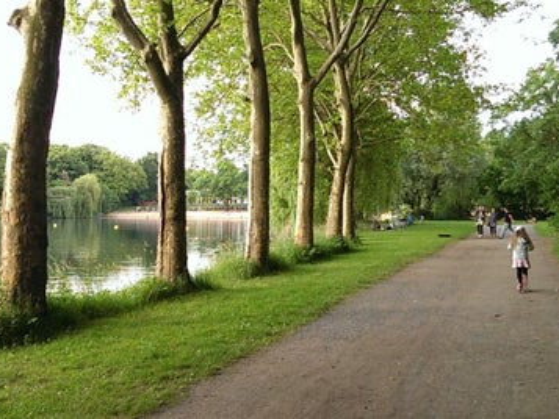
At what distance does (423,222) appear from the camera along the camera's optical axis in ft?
198

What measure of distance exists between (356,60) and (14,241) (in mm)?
22333

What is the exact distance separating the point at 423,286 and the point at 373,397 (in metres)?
8.66

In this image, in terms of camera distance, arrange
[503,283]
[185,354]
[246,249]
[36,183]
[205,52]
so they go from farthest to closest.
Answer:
[205,52] → [246,249] → [503,283] → [36,183] → [185,354]

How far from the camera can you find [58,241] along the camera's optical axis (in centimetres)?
4455

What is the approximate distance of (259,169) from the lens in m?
18.4

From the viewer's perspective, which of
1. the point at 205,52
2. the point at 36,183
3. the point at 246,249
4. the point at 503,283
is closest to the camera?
the point at 36,183

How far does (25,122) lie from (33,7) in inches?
56.8

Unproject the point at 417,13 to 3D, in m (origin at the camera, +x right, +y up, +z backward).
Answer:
(4.31, 6.15, -24.23)

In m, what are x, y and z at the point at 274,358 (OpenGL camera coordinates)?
(-0.05, -1.52, -7.82)

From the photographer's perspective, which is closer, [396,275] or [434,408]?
[434,408]

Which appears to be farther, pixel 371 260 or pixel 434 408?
pixel 371 260

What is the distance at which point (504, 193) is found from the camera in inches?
2520

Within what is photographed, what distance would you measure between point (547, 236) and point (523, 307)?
24.9 m

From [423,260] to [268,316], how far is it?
462 inches

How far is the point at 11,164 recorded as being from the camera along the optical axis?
30.8 ft

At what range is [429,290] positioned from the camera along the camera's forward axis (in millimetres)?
14049

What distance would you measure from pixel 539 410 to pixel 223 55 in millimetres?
19195

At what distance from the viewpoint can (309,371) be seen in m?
7.19

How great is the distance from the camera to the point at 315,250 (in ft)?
74.3

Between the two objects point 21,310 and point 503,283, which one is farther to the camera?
point 503,283

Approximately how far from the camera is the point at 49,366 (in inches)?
288

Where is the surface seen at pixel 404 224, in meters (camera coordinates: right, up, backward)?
(8.25, -0.98, -51.04)
